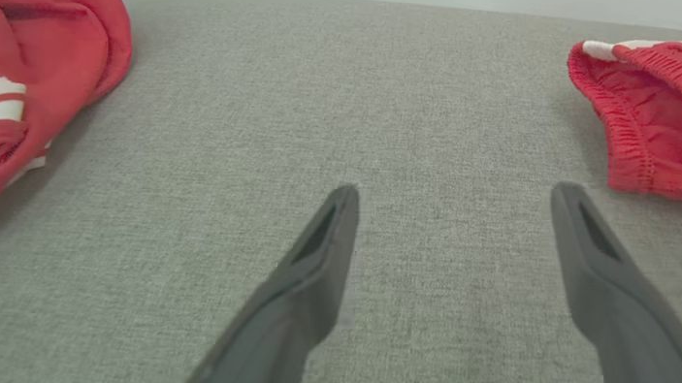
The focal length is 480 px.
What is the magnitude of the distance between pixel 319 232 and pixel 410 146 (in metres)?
0.152

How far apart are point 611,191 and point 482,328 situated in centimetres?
9.8

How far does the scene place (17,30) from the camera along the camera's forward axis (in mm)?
327

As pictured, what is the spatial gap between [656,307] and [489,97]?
21.9 cm

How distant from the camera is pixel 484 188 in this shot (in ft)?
0.702

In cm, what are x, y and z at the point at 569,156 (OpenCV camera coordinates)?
(11.7, -1.8, 22.3)

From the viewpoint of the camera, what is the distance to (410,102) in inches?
10.62

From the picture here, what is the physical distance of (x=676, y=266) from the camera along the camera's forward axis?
0.564 feet

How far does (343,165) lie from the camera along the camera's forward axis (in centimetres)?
23.6

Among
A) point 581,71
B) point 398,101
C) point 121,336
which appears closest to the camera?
point 121,336

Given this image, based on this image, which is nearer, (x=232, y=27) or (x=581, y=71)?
(x=581, y=71)

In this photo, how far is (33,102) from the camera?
0.838 ft

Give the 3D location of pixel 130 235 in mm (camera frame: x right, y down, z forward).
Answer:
(-86, 18, 220)

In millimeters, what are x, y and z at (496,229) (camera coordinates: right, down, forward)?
(67, 17, 197)

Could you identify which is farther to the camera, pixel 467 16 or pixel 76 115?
pixel 467 16

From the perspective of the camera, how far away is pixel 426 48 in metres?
0.324

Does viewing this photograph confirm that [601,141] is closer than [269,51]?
Yes

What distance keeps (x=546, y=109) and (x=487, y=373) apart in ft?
0.536

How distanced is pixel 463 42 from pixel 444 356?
0.803 feet

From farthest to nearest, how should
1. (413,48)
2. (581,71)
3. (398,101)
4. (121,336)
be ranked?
(413,48) > (398,101) > (581,71) > (121,336)

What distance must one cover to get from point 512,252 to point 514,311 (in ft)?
0.089

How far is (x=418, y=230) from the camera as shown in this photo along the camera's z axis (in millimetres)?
202

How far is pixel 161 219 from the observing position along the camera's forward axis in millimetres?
224
